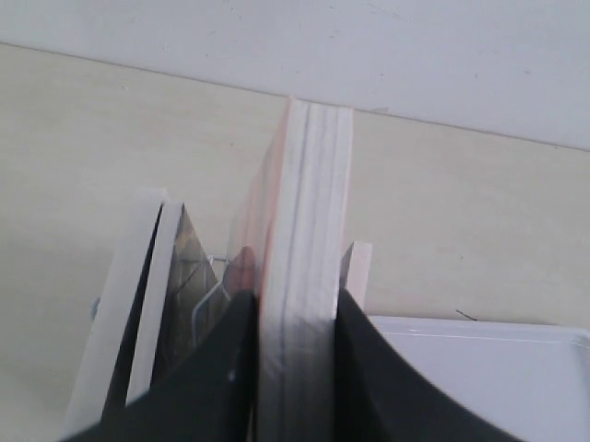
quick q: the surface at [67, 131] under 23 cm from the cam? (Y/N)
N.
In terms of distance from the camera, does the surface at [221, 123] exceed the surface at [502, 21]? (Y/N)
Y.
What is the direct line distance between the surface at [169, 380] and the surface at [66, 245]? (Unit: centimetres) Number only.
46.2
Which is the more distant of the surface at [169, 380] and the surface at [66, 245]?
surface at [66, 245]
Tell me the distance between the camera and the surface at [278, 23]. (Unit: centimetres) Number only.
47.9
